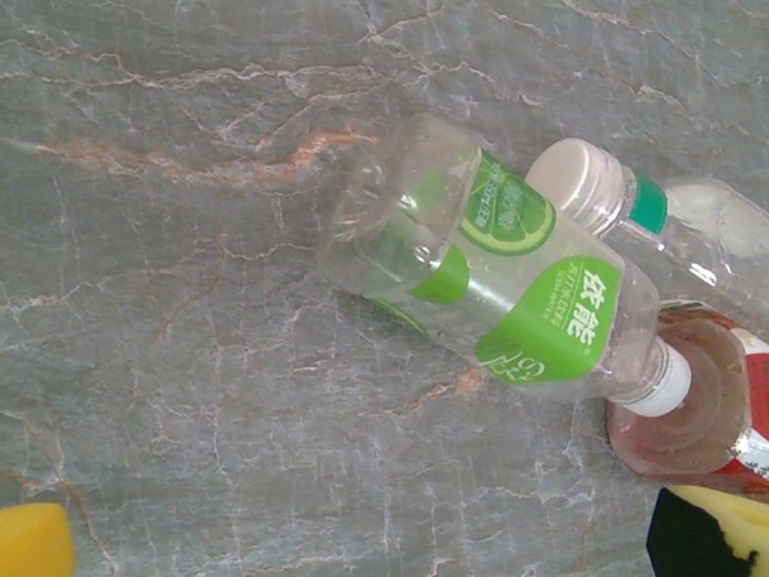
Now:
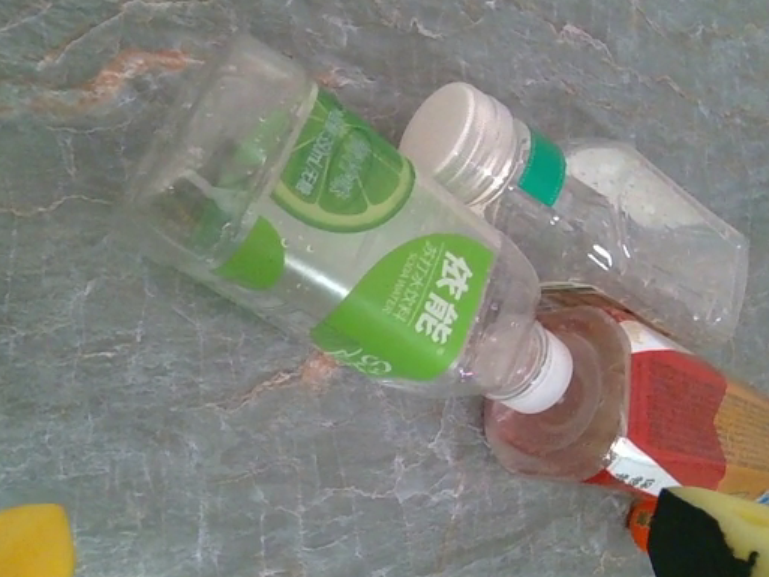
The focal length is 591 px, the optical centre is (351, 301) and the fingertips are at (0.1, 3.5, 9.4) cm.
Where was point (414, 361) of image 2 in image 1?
[565, 361]
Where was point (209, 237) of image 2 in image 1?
[412, 263]
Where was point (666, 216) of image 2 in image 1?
[760, 238]
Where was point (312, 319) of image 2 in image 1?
[485, 327]
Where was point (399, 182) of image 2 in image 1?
[545, 216]
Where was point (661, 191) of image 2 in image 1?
[753, 217]
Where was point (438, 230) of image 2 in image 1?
[577, 252]
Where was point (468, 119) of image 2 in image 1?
[585, 166]
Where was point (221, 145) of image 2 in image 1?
[422, 192]
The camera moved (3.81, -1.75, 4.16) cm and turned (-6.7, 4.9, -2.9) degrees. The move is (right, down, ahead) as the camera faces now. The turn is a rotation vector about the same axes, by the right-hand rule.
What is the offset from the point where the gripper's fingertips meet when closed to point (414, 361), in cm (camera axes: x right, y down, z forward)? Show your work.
Same point in image 1: (565, 361)
Lens distortion: small
With the camera's turn undone = (565, 361) rotated by (6.7, -4.9, 2.9) degrees = (507, 300)
Parallax in x = 507 - 414 = 93 px
Pixels from centre = 507 - 351 = 156 px
Depth = (focal length * move right - pixels from centre * move ahead) / parallax = (591 * 3.81 - 156 * 4.16) / 93 = (2251.71 - 648.96) / 93 = 1602.75 / 93 = 17.2 cm
Right of the camera = (x - centre x) * depth / focal length = (414 - 351) * 17.2 / 591 = 1.8 cm
Down from the camera = (y - centre y) * depth / focal length = (361 - 301) * 17.2 / 591 = 1.7 cm
From the fingertips = (right, down, depth) - fingertips = (1.8, 1.7, 17.2) - (0.1, 3.5, 9.4) = (1.7, -1.8, 7.8) cm
Between the fingers? no
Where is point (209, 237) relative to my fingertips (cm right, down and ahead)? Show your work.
Same point in image 1: (412, 263)
Lens distortion: small
With the camera's turn undone = (412, 263) rotated by (6.7, -4.9, 2.9) degrees = (365, 195)
Parallax in x = 365 - 209 = 156 px
Pixels from centre = 365 - 351 = 14 px
Depth = (focal length * move right - pixels from centre * move ahead) / parallax = (591 * 3.81 - 14 * 4.16) / 156 = (2251.71 - 58.24) / 156 = 2193.47 / 156 = 14.1 cm
Right of the camera = (x - centre x) * depth / focal length = (209 - 351) * 14.1 / 591 = -3.4 cm
Down from the camera = (y - centre y) * depth / focal length = (237 - 301) * 14.1 / 591 = -1.5 cm
From the fingertips = (right, down, depth) - fingertips = (-3.4, -1.5, 14.1) - (0.1, 3.5, 9.4) = (-3.5, -5.0, 4.7) cm
Between the fingers? no
